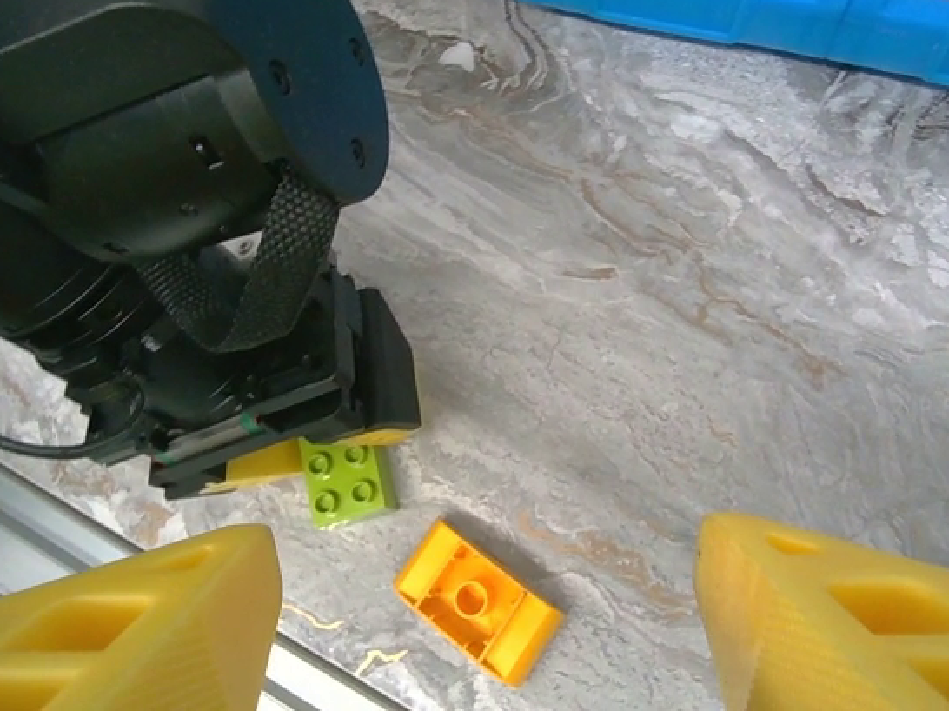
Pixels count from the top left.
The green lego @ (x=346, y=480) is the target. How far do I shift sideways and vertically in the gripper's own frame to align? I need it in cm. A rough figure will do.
left 6; down 12
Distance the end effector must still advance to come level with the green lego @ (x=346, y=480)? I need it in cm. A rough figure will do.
15
